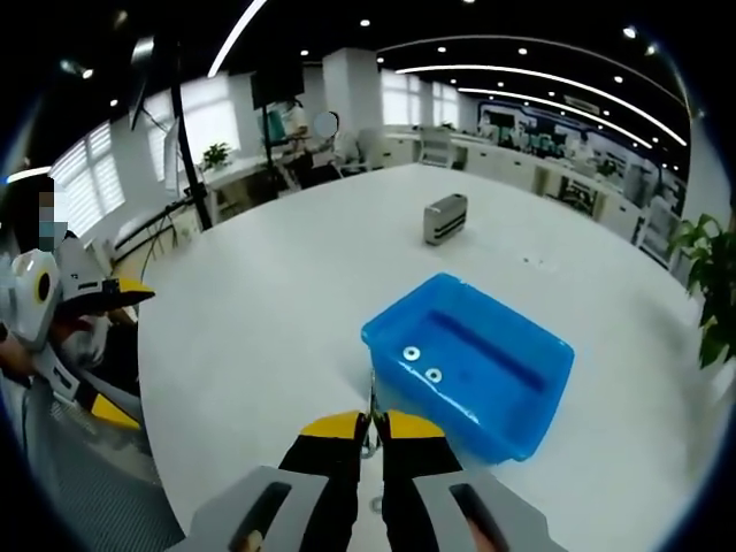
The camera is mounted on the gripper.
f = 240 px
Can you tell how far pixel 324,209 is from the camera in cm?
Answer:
56.9cm.
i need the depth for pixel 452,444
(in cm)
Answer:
16.7cm.
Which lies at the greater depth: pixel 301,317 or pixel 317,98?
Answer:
Pixel 317,98.
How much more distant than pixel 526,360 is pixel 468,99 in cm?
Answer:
418.2cm.
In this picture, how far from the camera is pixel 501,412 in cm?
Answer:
18.1cm.
